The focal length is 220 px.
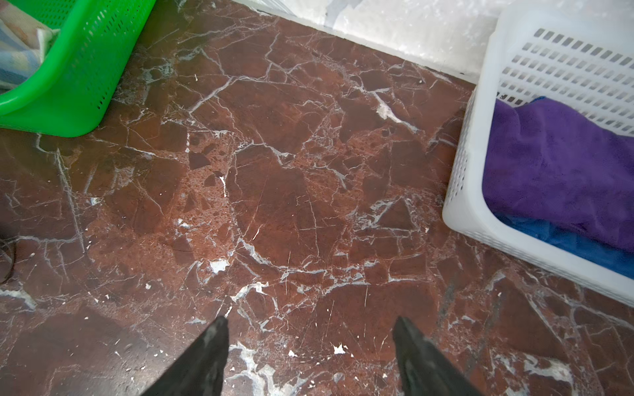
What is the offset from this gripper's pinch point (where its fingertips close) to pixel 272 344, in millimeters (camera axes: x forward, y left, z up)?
(142, 37, -93)

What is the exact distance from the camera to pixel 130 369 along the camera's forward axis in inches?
8.87

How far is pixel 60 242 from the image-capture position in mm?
258

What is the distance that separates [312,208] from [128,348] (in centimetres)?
23.8

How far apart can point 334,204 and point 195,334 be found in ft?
0.67

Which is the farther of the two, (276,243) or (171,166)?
(171,166)

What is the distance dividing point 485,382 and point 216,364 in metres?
0.29

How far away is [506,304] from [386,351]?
5.90 inches

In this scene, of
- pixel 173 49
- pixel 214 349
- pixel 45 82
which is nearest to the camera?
pixel 214 349

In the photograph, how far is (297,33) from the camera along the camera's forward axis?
36.1 centimetres

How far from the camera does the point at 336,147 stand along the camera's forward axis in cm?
30.6

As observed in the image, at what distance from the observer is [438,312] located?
0.25 metres

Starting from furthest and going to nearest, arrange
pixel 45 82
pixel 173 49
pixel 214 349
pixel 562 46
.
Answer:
pixel 173 49 → pixel 562 46 → pixel 45 82 → pixel 214 349

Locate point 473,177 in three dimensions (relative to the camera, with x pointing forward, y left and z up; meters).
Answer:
(0.183, -0.135, 0.017)

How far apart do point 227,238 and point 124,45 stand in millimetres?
295

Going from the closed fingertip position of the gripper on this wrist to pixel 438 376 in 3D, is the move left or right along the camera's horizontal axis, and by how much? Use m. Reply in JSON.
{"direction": "right", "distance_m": 0.038}

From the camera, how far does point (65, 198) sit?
27.3cm

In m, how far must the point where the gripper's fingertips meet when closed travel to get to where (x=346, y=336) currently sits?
0.18

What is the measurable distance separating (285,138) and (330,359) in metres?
0.25

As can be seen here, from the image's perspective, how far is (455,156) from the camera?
28.9cm

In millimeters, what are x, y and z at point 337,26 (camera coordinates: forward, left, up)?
(386, -50, 281)

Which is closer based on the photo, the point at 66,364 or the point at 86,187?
the point at 66,364

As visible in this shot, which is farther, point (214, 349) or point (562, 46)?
point (562, 46)

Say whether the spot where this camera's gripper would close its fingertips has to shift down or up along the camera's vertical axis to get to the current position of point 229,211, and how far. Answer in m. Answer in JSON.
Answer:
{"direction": "up", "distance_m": 0.036}

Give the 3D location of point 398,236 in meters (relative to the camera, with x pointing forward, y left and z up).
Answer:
(0.274, -0.110, -0.042)

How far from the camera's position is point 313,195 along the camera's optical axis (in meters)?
0.28

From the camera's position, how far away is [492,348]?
24.3cm
